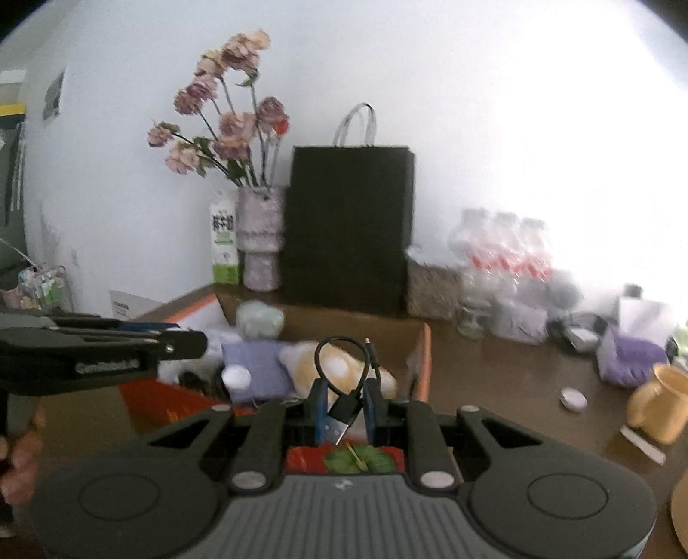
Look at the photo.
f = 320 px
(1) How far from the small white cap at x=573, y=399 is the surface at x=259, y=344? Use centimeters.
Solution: 43.3 centimeters
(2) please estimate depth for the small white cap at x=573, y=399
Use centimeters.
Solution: 35.1 centimeters
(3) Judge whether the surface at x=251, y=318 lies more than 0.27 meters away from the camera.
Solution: yep
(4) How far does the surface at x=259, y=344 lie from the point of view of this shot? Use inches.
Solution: 15.1 inches
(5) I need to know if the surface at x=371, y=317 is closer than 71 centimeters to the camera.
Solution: yep
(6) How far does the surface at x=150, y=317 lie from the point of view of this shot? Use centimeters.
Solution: 56.8 centimeters
